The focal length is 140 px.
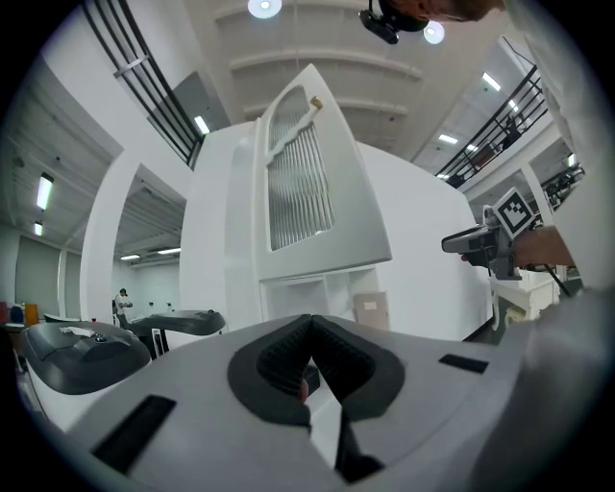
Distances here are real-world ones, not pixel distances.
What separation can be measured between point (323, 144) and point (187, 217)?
1936 millimetres

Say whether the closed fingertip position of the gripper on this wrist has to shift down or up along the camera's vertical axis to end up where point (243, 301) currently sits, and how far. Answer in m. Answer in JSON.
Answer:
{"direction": "down", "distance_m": 0.112}

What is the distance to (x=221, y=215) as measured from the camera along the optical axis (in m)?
1.407

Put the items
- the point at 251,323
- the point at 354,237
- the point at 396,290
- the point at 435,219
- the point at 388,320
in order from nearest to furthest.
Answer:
the point at 354,237 < the point at 251,323 < the point at 388,320 < the point at 396,290 < the point at 435,219

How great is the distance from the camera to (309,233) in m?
0.247

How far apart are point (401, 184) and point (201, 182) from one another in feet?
8.243

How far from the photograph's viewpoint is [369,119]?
405.2 cm

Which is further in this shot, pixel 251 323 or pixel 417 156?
pixel 417 156

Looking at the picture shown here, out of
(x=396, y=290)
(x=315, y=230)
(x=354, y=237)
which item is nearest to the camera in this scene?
(x=354, y=237)

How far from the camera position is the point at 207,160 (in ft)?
5.428

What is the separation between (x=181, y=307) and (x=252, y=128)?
5.835 feet

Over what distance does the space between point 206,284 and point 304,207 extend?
1.483 meters

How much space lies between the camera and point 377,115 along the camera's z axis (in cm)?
385.6

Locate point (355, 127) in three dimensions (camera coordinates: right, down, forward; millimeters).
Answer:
(1689, -4333, 4428)

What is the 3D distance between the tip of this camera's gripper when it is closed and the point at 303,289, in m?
0.522

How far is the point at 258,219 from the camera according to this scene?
1.222ft

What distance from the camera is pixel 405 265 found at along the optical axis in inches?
47.72

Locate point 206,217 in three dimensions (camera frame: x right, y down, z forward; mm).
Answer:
(-1163, -291, 1420)

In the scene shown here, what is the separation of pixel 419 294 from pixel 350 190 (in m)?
1.468

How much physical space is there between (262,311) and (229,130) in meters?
2.767

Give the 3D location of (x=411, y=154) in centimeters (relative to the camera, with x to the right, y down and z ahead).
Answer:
(463.0, -406.0, 517.2)

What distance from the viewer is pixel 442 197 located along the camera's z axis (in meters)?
1.507

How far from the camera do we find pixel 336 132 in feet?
0.694

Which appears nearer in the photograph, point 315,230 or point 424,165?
point 315,230

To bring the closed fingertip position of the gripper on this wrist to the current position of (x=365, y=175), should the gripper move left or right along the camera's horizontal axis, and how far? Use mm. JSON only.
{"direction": "right", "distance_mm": 68}

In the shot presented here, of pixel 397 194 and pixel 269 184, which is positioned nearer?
pixel 269 184

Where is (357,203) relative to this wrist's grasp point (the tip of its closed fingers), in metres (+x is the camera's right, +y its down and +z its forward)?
(0.057, -0.107, 0.075)
